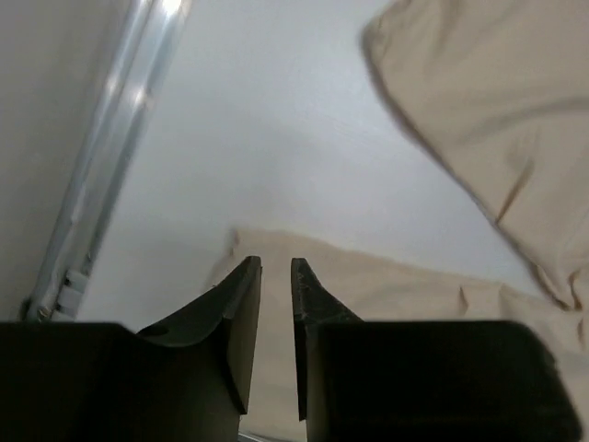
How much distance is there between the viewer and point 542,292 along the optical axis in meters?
0.35

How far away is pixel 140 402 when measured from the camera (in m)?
0.04

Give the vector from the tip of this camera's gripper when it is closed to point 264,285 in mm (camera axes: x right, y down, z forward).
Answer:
(-17, 42, 199)

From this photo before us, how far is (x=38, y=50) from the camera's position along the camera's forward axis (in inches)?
10.05

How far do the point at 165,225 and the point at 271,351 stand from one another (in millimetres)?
162

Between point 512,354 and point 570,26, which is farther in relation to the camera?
point 570,26

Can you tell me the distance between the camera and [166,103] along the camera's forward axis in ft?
1.04

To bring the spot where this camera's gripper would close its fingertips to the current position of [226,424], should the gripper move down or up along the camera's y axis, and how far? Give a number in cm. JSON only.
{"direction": "down", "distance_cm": 2.9}

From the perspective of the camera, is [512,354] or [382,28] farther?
[382,28]

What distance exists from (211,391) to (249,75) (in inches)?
11.56

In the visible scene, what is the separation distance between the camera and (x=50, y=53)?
267mm

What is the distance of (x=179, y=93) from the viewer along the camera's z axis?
315mm

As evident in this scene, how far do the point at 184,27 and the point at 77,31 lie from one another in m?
0.08

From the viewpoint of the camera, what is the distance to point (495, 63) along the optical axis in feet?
1.02

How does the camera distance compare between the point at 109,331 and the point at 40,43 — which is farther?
the point at 40,43

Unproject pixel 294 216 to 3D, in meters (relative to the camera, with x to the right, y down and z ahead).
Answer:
(0.006, -0.007, 0.336)

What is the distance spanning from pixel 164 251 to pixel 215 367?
0.947ft

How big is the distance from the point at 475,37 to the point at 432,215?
0.516ft

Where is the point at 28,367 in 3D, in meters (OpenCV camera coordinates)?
(-0.023, 0.013, 0.032)

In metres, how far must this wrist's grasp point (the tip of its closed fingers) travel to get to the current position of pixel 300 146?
0.20

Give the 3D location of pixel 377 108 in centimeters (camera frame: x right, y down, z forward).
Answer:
(8.0, -10.3, 31.9)

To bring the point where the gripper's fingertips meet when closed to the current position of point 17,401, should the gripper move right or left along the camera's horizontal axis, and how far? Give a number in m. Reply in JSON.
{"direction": "left", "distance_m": 0.017}

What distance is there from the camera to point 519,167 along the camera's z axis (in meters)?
0.33

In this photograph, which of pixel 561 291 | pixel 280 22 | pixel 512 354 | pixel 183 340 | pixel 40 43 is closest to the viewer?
pixel 512 354

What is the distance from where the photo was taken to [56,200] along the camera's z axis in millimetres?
348

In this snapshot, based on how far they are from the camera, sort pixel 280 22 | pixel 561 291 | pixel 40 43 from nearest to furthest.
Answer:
pixel 40 43
pixel 280 22
pixel 561 291

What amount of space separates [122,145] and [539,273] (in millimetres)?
417
